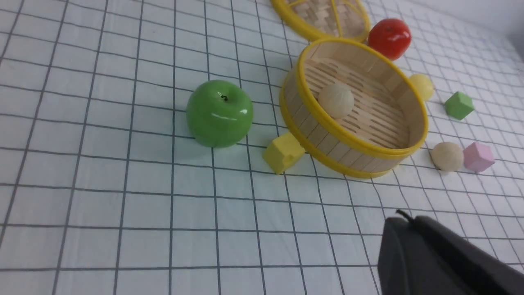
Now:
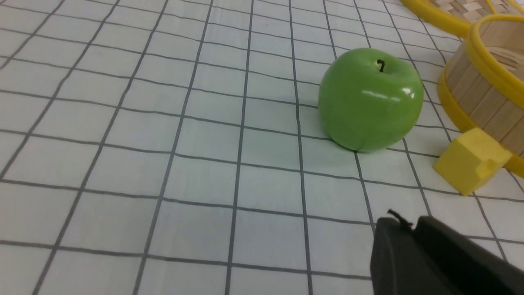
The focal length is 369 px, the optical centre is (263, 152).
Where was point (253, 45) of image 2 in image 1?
[141, 53]
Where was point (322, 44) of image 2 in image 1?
[198, 51]
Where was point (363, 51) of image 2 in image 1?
[216, 84]
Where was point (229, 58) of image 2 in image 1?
[121, 68]
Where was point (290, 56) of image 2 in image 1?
[171, 64]
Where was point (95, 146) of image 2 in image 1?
[22, 152]
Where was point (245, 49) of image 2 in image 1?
[134, 58]
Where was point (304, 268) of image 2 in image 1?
[168, 227]
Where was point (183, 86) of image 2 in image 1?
[84, 97]
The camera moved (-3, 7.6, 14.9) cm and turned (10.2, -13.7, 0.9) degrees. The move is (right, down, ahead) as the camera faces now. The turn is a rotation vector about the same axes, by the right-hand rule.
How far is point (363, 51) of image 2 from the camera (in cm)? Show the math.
In image 1: (216, 84)
Lens distortion: small
With the camera's turn undone = (216, 84) rotated by (-10.2, 13.7, -0.9) degrees = (304, 151)
Parallax in y = 151 - 51 = 100 px
Pixels from centre = 151 - 152 = -1 px
Depth = (focal length * move down - pixels from centre * move ahead) / parallax = (369 * 7.6 - (-1) * 14.9) / 100 = (2804.4 - (-14.9)) / 100 = 2819.3 / 100 = 28.2 cm
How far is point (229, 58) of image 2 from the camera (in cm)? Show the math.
In image 1: (121, 68)
Lens distortion: small
With the camera's turn undone = (121, 68) rotated by (-10.2, 13.7, -0.9) degrees = (217, 140)
Parallax in y = 140 - 58 = 82 px
Pixels from centre = 140 - 152 = -12 px
Depth = (focal length * move down - pixels from centre * move ahead) / parallax = (369 * 7.6 - (-12) * 14.9) / 82 = (2804.4 - (-178.8)) / 82 = 2983.2 / 82 = 36.4 cm
